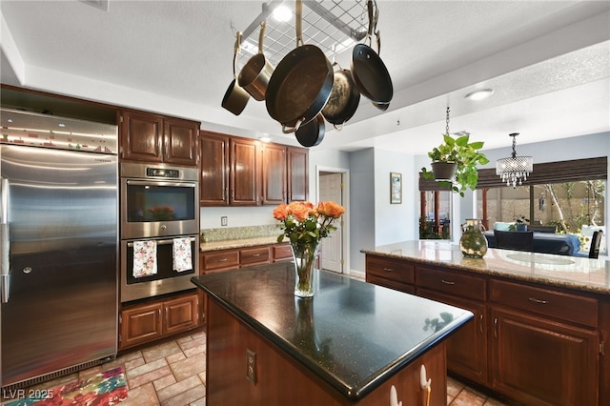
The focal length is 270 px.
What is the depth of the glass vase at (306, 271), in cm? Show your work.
Edges: (304, 244), (303, 298)
Actual span ≈ 27.1 cm
Span in the image = √((304 - 303)² + (298 - 244)²) = 54 px
Distance from the camera = focal length · actual span / span in the image = 270 · 27.1 / 54 = 135.5 cm
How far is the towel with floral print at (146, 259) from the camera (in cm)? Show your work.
Edges: (144, 240), (144, 277)
Actual span ≈ 35.8 cm
Span in the image = 277 - 240 = 37 px
Distance from the camera = focal length · actual span / span in the image = 270 · 35.8 / 37 = 261.2 cm
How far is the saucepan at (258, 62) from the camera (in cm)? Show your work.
Edges: (265, 22), (245, 91)
Actual span ≈ 33.2 cm
Span in the image = √((265 - 245)² + (91 - 22)²) = 72 px
Distance from the camera = focal length · actual span / span in the image = 270 · 33.2 / 72 = 124.5 cm
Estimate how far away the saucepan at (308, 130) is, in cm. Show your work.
Edges: (296, 140), (325, 124)
Actual span ≈ 18.5 cm
Span in the image = √((325 - 296)² + (140 - 124)²) = 33 px
Distance from the camera = focal length · actual span / span in the image = 270 · 18.5 / 33 = 151.4 cm
